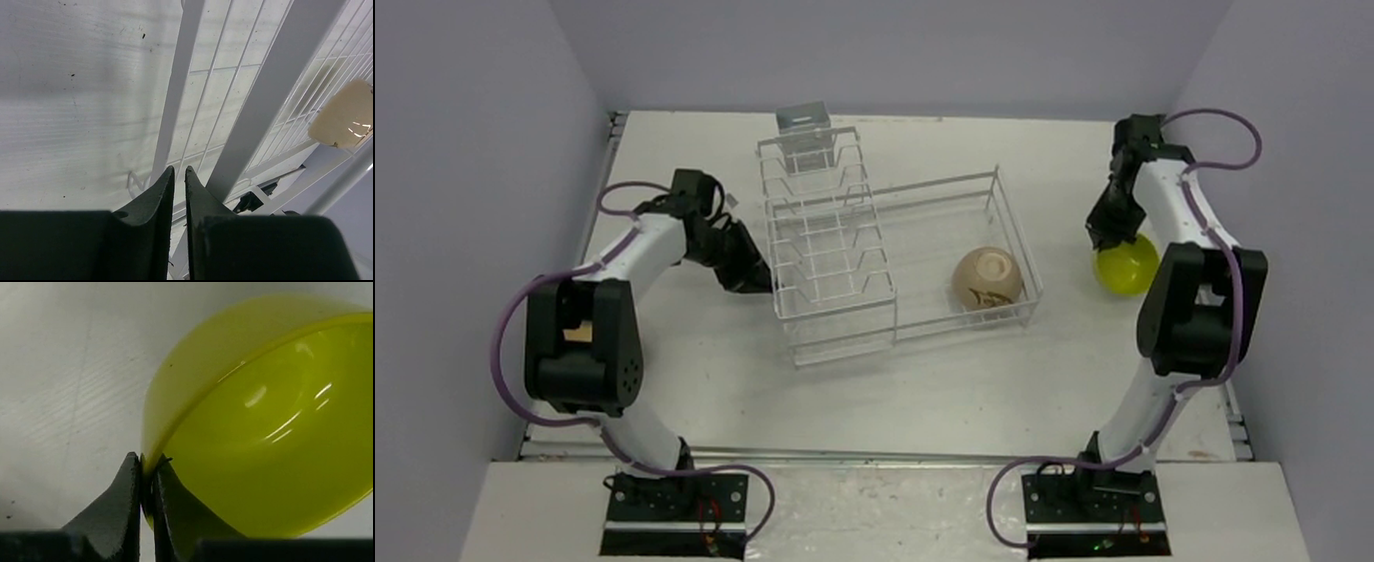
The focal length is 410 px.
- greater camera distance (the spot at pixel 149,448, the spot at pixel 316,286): spot at pixel 316,286
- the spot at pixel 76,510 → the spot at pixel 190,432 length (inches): 4.8
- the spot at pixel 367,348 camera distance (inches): 6.5
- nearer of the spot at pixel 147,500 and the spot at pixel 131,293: spot at pixel 147,500
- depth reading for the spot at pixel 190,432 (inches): 7.2
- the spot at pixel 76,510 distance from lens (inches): 10.4
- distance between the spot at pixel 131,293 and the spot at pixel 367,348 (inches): 4.2
